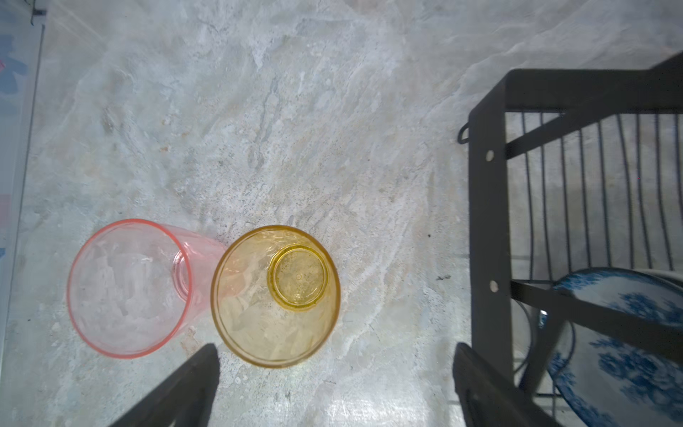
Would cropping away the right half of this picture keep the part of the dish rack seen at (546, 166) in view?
no
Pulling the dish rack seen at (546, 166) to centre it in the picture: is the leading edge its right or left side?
left
